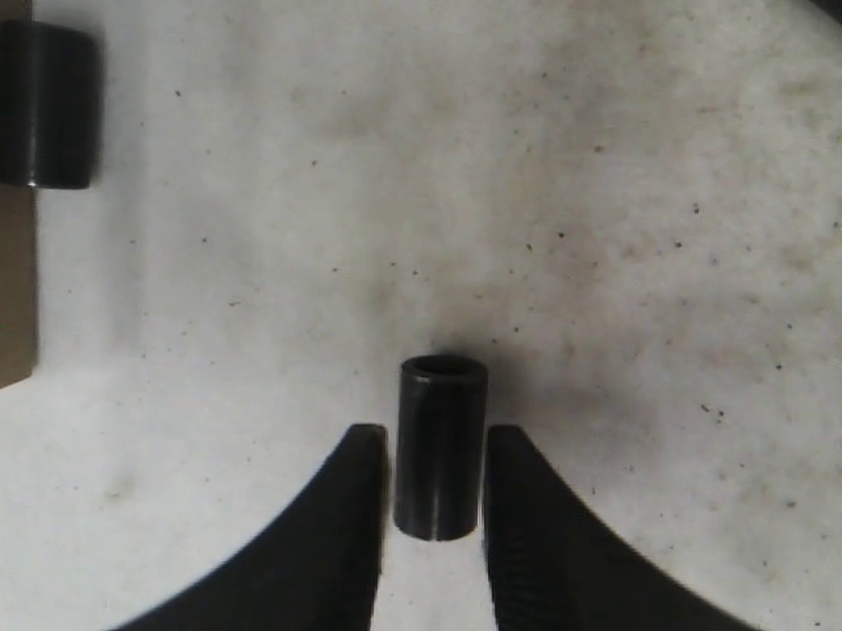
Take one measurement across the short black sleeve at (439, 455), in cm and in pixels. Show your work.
Actual size ≈ 3.7 cm
Opposite edges: (435, 541), (445, 356)
Apparent size = √((445 − 435)² + (541 − 356)²) = 185 px
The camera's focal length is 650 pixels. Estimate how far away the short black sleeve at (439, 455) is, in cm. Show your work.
Distance = focal length × actual size / apparent size = 650 × 3.7 / 185 = 13.0 cm
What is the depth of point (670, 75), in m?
0.124
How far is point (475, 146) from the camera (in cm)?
13.4
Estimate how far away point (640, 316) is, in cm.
13.2
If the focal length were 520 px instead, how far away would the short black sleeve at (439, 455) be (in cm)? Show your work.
Distance = focal length × actual size / apparent size = 520 × 3.7 / 185 = 10.4 cm
